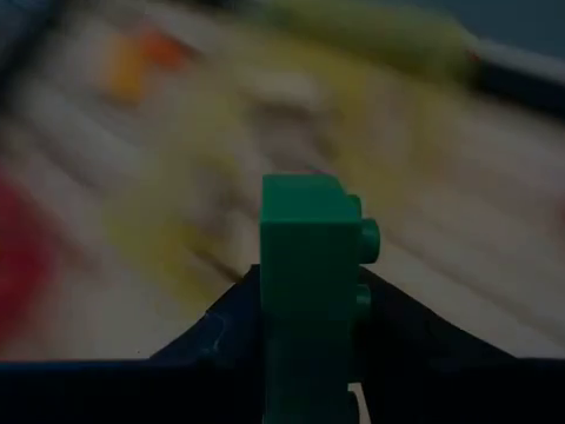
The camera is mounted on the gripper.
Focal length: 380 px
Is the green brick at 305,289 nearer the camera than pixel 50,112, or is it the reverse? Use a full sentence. Looking at the green brick at 305,289 and pixel 50,112, what sits nearer the lens is the green brick at 305,289.
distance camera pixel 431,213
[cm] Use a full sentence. The z-distance from the camera to pixel 431,213 is 27.8 centimetres.
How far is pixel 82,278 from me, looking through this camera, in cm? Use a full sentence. Measured from the camera, pixel 82,278 is 37.9 centimetres away.
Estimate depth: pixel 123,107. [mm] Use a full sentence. Pixel 123,107 lies at roughly 431 millimetres from the camera.
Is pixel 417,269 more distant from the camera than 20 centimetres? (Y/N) Y
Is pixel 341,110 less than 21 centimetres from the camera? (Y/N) N
